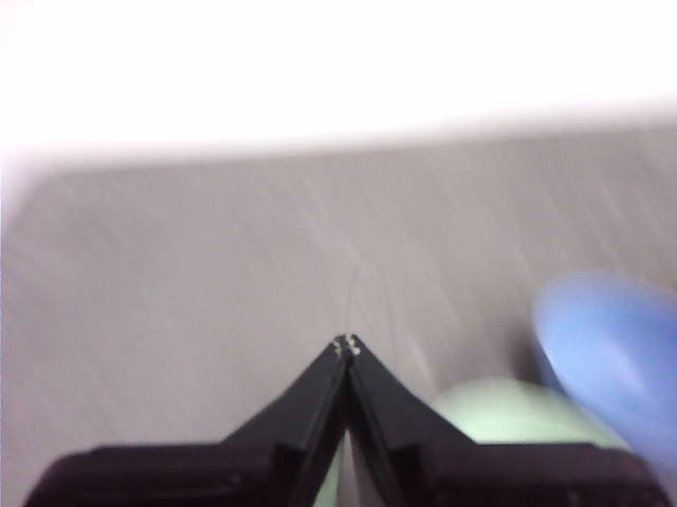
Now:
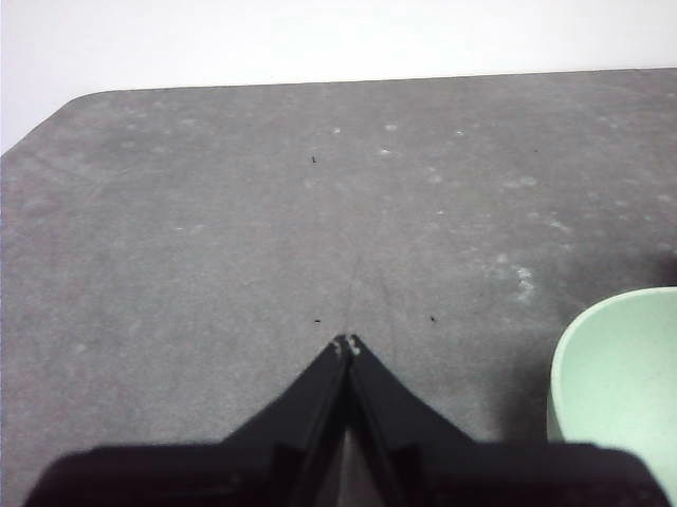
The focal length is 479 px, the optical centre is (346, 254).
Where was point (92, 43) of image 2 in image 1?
[44, 123]
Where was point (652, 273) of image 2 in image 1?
[505, 340]
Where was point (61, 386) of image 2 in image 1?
hidden
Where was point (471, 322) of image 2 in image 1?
hidden
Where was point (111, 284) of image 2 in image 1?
[96, 378]
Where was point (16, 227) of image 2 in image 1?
[4, 326]
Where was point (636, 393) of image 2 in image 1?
hidden
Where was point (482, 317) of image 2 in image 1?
hidden
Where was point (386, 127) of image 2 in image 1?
[316, 201]
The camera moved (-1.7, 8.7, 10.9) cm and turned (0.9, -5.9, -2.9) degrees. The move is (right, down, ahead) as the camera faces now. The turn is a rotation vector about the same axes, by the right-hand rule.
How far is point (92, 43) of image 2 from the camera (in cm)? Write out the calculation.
Same point in image 1: (44, 123)
Lens distortion: small
Corrected for the turn = (44, 123) rotated by (-0.9, 5.9, 2.9) degrees = (116, 125)
Shift in y = 125 - 43 = 82 px
Pixels from centre = 125 - 254 = -129 px
Depth = (focal length × move down - pixels from centre × move ahead) / shift = (479 × 8.7 - (-129) × 10.9) / 82 = (4167.3 - (-1406.1)) / 82 = 5573.4 / 82 = 68.0 cm
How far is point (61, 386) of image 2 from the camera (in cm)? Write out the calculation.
Same point in image 1: hidden, so can't triangulate
Depth by eye ≈ 27.0 cm
